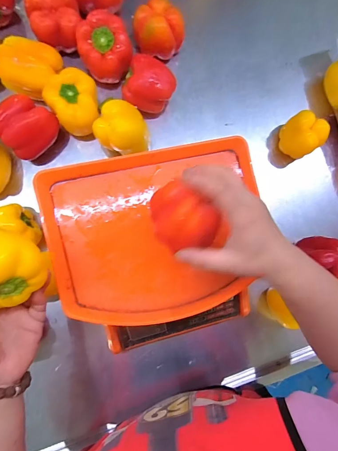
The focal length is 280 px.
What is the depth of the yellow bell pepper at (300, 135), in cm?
50.5
